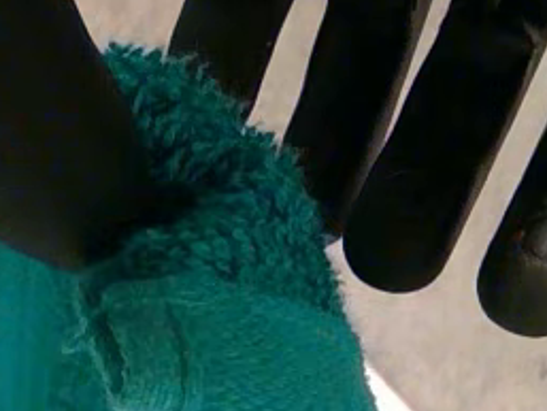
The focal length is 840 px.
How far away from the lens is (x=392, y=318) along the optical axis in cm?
68.8

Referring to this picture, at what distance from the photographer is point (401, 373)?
2.258ft

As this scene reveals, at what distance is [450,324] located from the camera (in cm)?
67.0

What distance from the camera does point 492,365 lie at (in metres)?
0.659
